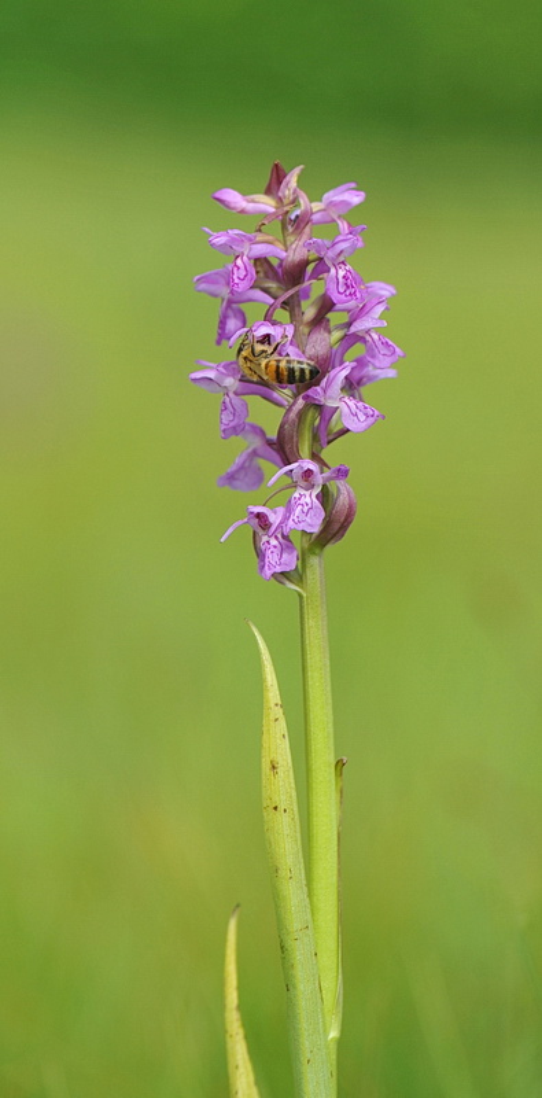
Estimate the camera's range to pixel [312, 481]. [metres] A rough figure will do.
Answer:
0.27 metres.
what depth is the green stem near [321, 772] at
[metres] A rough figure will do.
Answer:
About 0.27 metres.
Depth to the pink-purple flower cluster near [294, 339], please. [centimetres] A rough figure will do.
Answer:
Maybe 27 centimetres.
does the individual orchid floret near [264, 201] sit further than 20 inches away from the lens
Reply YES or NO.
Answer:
NO
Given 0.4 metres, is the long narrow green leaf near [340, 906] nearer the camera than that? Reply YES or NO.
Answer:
YES
